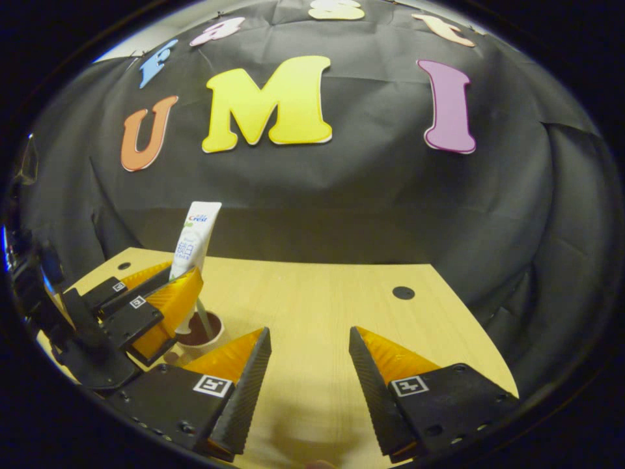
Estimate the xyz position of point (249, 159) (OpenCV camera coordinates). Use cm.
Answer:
(-15.4, -20.7, 46.5)

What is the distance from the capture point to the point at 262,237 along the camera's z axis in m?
0.54

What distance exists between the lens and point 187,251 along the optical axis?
181 mm

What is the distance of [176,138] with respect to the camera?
0.45 metres

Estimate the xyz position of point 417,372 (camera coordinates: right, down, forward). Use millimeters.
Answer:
(52, 78, 72)

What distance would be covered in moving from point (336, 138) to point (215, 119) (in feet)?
1.09

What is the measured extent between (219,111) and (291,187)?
323 millimetres

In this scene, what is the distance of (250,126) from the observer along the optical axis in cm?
43.3

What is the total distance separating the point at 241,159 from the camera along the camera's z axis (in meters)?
0.47

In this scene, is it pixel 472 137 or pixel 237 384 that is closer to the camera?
pixel 237 384

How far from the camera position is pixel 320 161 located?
44.2cm

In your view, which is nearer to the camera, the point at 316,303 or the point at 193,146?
the point at 316,303

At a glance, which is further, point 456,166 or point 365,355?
point 456,166

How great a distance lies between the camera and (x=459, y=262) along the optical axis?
49.3cm

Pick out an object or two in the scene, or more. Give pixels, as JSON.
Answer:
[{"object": "cup", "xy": [200, 331]}]

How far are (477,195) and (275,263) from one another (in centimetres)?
57.7

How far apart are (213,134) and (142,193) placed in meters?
0.33

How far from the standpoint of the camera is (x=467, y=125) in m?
0.32
